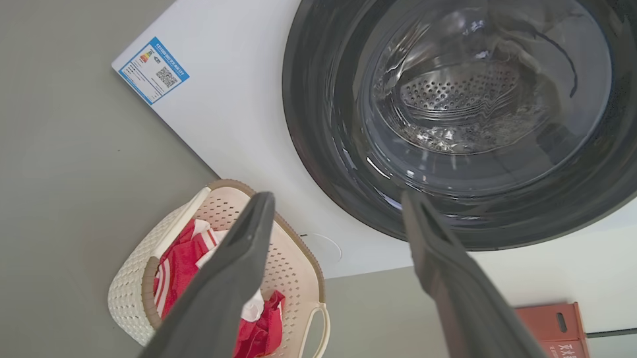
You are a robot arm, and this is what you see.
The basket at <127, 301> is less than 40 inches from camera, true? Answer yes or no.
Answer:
yes
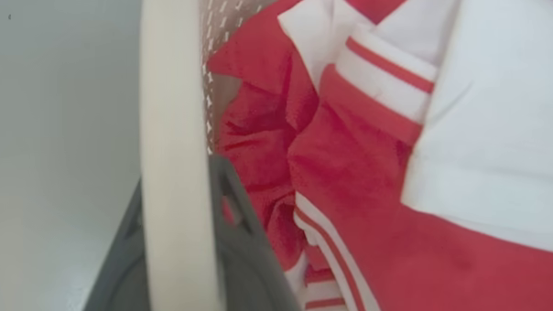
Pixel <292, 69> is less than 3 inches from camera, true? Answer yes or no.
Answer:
no
